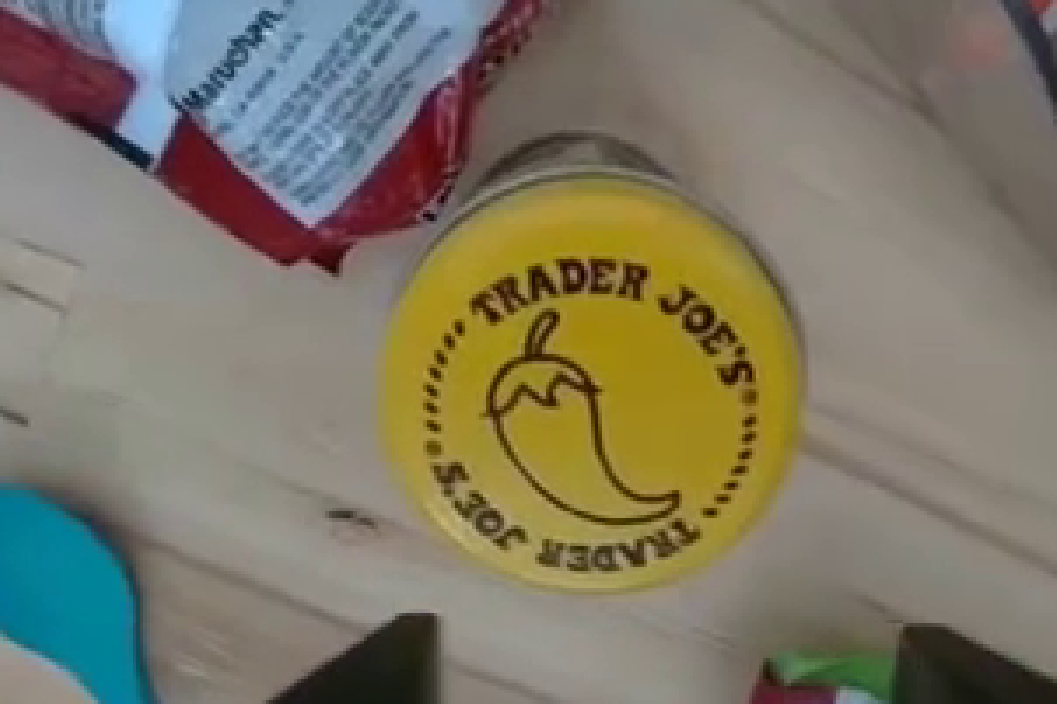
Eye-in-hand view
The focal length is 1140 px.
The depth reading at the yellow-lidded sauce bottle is 126 mm.
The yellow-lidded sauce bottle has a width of 48 mm.
